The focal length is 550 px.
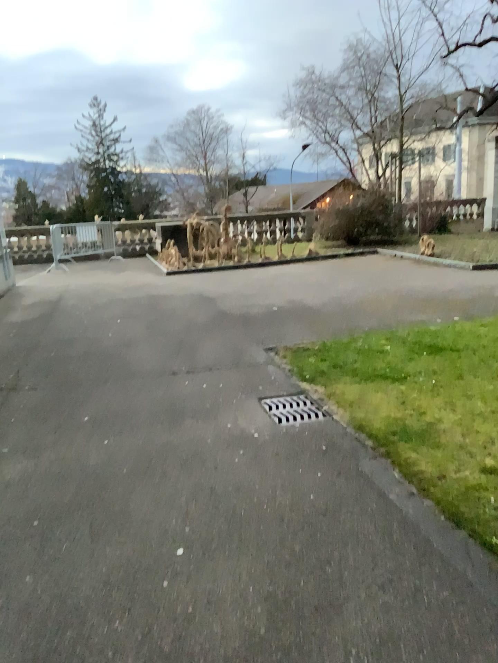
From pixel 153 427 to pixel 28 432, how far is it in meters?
0.84

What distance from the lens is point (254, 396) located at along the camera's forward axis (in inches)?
170

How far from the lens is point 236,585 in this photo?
86.3 inches

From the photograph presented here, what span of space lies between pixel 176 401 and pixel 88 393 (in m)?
0.77

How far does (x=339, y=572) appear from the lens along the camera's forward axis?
2240 mm

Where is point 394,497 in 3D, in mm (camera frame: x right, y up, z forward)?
(732, -867, 2760)

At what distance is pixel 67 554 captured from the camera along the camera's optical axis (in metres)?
2.43

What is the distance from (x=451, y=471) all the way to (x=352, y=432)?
755mm

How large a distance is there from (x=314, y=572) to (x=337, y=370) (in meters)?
2.64

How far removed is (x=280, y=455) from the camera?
3285 mm

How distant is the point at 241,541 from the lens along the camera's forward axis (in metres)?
2.47

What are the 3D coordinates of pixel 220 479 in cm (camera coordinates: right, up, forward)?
(-15, -86, 305)

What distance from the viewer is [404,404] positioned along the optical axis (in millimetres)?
3885

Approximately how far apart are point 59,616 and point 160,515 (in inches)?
28.0

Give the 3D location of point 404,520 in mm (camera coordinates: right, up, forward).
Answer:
(729, -914, 2566)

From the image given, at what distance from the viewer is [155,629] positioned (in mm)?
1987

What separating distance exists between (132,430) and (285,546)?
165 centimetres

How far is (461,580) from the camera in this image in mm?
2162
